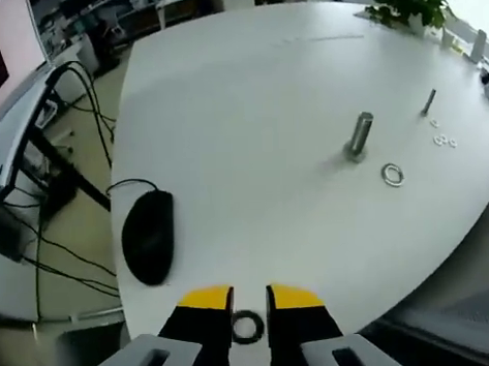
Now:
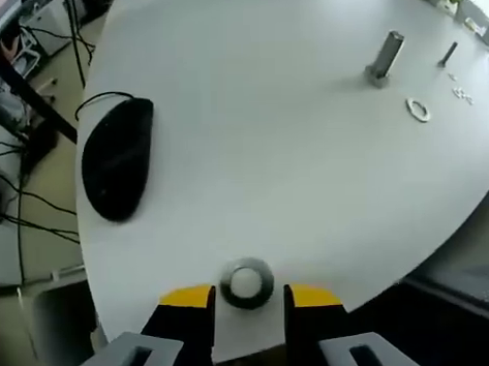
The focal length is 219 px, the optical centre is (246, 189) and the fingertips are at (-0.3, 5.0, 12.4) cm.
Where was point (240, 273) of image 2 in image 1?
[241, 320]
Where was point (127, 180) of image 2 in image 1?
[158, 255]
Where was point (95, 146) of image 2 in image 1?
[131, 228]
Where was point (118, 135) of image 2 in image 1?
[149, 221]
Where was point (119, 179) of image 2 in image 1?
[153, 256]
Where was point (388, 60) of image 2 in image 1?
[361, 140]
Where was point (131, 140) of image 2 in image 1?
[159, 225]
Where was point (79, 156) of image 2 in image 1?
[115, 231]
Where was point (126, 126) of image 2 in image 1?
[154, 215]
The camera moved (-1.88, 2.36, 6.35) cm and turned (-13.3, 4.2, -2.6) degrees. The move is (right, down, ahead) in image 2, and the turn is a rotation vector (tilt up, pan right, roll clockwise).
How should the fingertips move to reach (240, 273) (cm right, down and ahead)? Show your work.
Match in image 1: (241, 320)
Lens distortion: too large to triangulate
Estimated depth ≈ 14.0 cm
Right of the camera ≈ -0.4 cm
Down from the camera ≈ 5.6 cm
Offset = (right, down, depth) − fingertips = (-0.4, 5.6, 14.0) − (-0.3, 5.0, 12.4) = (-0.1, 0.6, 1.6) cm
Between the fingers? no
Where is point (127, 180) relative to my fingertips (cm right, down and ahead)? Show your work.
Match in image 1: (158, 255)
Lens distortion: too large to triangulate
Estimated depth ≈ 14.8 cm
Right of the camera ≈ -9.0 cm
Down from the camera ≈ -0.7 cm
Offset = (right, down, depth) − fingertips = (-9.0, -0.7, 14.8) − (-0.3, 5.0, 12.4) = (-8.7, -5.7, 2.4) cm
Between the fingers? no
